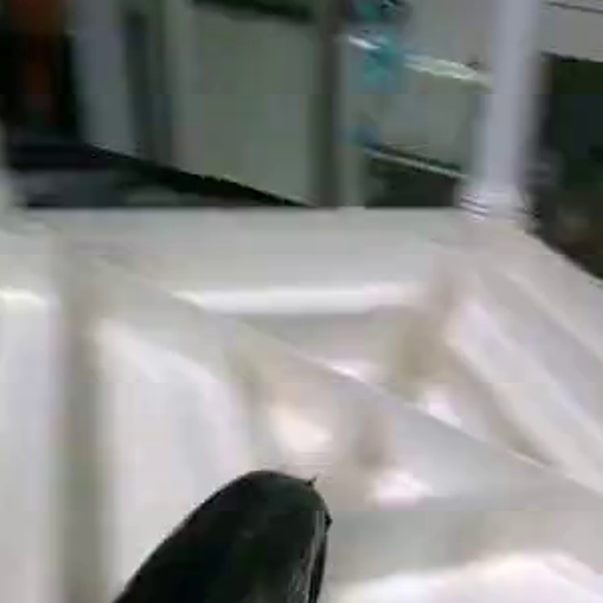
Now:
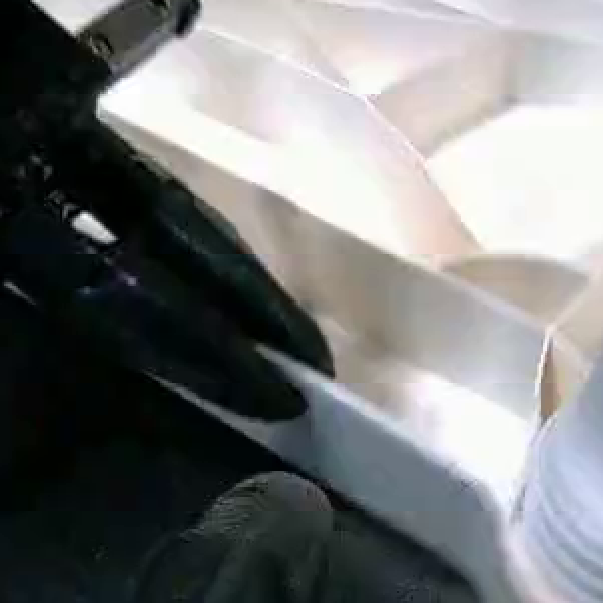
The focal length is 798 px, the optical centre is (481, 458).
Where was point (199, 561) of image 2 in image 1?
on the gripper
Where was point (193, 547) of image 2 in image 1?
on the gripper
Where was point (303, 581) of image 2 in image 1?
on the gripper
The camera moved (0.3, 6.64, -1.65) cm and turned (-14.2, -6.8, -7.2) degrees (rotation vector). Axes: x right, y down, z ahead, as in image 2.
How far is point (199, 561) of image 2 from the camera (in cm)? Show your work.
Same point in image 1: it moves with the camera, so can't triangulate
Estimated depth: about 8.0 cm
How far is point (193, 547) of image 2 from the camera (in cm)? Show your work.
Same point in image 1: it moves with the camera, so can't triangulate
Estimated depth: about 8.2 cm
